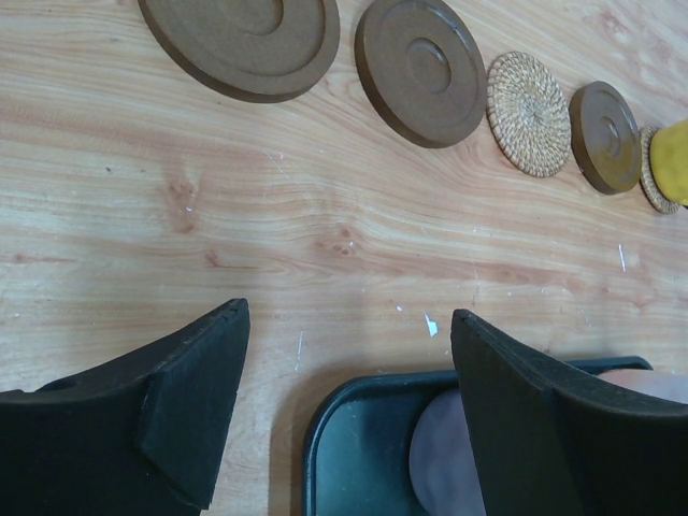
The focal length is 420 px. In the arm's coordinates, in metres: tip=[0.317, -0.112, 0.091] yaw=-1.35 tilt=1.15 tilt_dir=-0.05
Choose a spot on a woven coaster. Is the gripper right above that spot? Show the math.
Woven coaster: pixel (529, 118)
Spot straight below the gripper: (271, 323)
Offset right in the image ≈ 0.205 m
Offset up in the image ≈ 0.175 m
Image right, in the arm's axes = (cos(yaw), sin(yaw)) = (cos(-1.35), sin(-1.35)) = (0.219, -0.976)
Image up, in the arm's axes = (-sin(yaw), cos(yaw)) = (0.976, 0.219)
Move = offset right × image right + offset up × image up = 0.205 × (0.219, -0.976) + 0.175 × (0.976, 0.219) = (0.216, -0.162) m
New position = tip + move = (0.317, -0.112) + (0.216, -0.162) = (0.533, -0.274) m
Distance to move = √(0.216² + (-0.162)²) = 0.270 m
Lined up (within 0.02 m)? 0.270 ≥ 0.02, so no
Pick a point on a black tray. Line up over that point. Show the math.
Black tray: pixel (359, 434)
Spot straight below the gripper: (271, 323)
Offset right in the image ≈ 0.056 m
Offset up in the image ≈ -0.059 m
Image right, in the arm's axes = (cos(yaw), sin(yaw)) = (cos(-1.35), sin(-1.35)) = (0.219, -0.976)
Image up, in the arm's axes = (-sin(yaw), cos(yaw)) = (0.976, 0.219)
Move = offset right × image right + offset up × image up = 0.056 × (0.219, -0.976) + (-0.059) × (0.976, 0.219) = (-0.045, -0.068) m
New position = tip + move = (0.317, -0.112) + (-0.045, -0.068) = (0.272, -0.180) m
Distance to move = √((-0.045)² + (-0.068)²) = 0.082 m
Lined up already (within 0.02 m)? 0.082 ≥ 0.02, so no
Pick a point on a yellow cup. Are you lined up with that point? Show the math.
Yellow cup: pixel (670, 142)
Spot straight below the gripper: (271, 323)
Offset right in the image ≈ 0.396 m
Offset up in the image ≈ 0.198 m
Image right, in the arm's axes = (cos(yaw), sin(yaw)) = (cos(-1.35), sin(-1.35)) = (0.219, -0.976)
Image up, in the arm's axes = (-sin(yaw), cos(yaw)) = (0.976, 0.219)
Move = offset right × image right + offset up × image up = 0.396 × (0.219, -0.976) + 0.198 × (0.976, 0.219) = (0.280, -0.343) m
New position = tip + move = (0.317, -0.112) + (0.280, -0.343) = (0.597, -0.455) m
Distance to move = √(0.280² + (-0.343)²) = 0.443 m
Lined up (within 0.02 m)? 0.443 ≥ 0.02, so no
